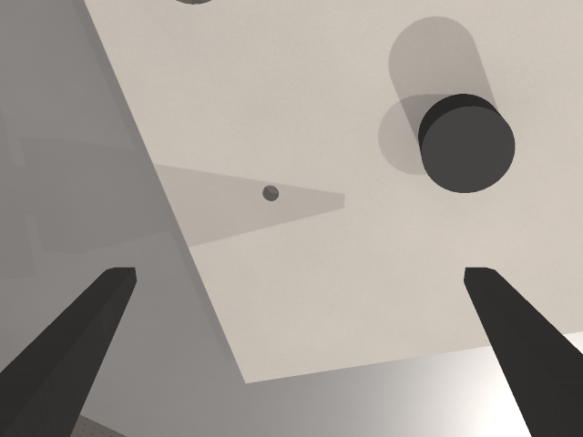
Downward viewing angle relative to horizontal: 65 degrees
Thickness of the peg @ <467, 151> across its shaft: 0.9 inches
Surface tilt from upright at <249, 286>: 90 degrees
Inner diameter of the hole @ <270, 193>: 0.2 inches
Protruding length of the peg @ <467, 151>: 0.6 inches
